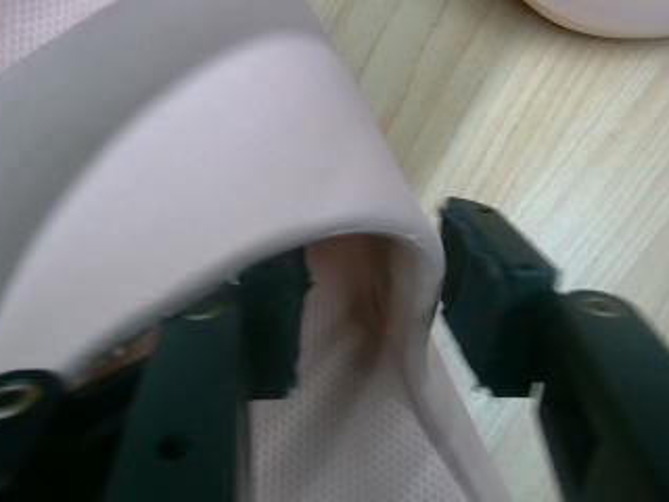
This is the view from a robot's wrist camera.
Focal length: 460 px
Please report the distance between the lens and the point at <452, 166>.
About 152 millimeters.
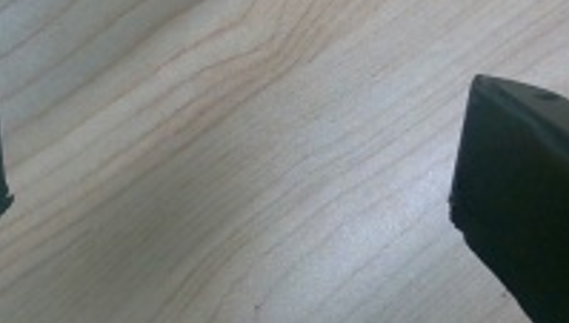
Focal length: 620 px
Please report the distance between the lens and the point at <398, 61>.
About 166 millimeters.
